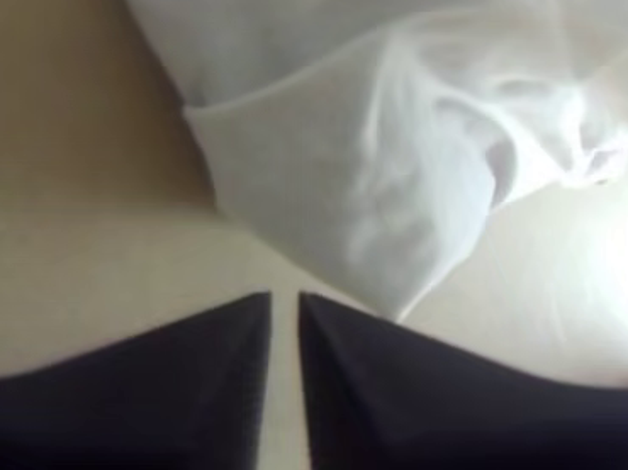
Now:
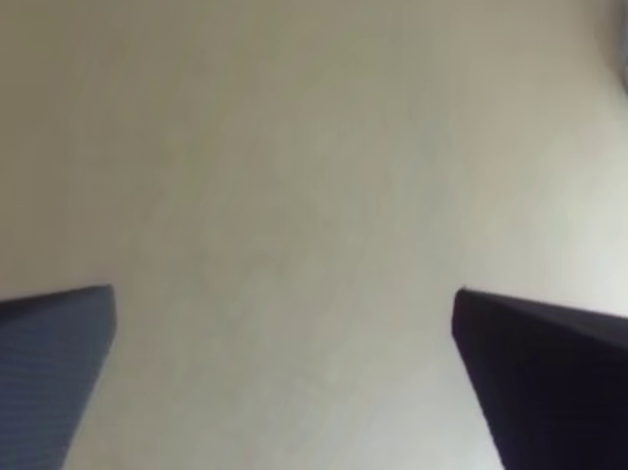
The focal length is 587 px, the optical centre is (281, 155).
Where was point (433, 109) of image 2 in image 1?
hidden
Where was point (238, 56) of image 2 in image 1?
out of view
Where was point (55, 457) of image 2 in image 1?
on the gripper
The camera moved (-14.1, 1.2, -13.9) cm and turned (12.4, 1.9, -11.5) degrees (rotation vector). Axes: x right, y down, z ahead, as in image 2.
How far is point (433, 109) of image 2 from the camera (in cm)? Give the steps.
Match in image 1: hidden, so can't triangulate
Estimated depth: about 37.1 cm
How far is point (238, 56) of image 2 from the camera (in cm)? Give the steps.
Match in image 1: out of view, so can't triangulate
Estimated depth: about 29.6 cm
